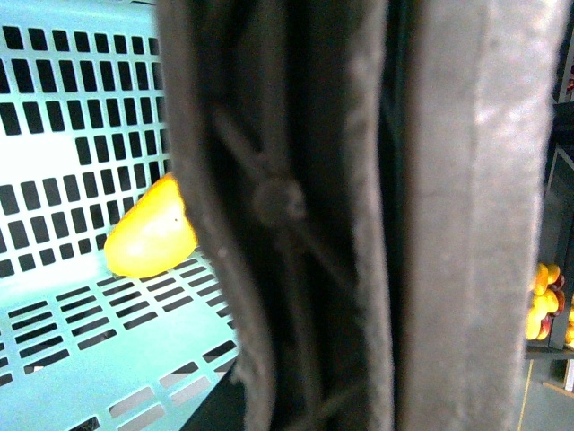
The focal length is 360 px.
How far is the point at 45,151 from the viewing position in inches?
9.87

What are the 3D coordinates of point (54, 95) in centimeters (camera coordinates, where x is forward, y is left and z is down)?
(24.3, 16.0, -8.6)

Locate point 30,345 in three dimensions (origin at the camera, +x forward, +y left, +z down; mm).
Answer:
(232, 167, 81)

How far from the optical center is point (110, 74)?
10.27 inches

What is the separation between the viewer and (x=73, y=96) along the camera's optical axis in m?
0.251

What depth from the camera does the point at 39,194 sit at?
0.855 feet

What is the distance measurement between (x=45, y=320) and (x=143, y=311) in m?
0.067

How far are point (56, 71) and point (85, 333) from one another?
0.589 ft

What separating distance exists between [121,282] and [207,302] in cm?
7.7

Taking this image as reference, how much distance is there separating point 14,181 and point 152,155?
0.319ft

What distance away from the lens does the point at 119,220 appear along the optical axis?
0.974 feet

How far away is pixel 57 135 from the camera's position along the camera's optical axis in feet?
0.828

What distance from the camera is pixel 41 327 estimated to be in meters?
0.248

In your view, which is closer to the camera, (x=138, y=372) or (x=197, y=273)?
(x=138, y=372)

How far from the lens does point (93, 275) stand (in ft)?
0.974

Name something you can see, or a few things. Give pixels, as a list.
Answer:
- mango (153, 232)
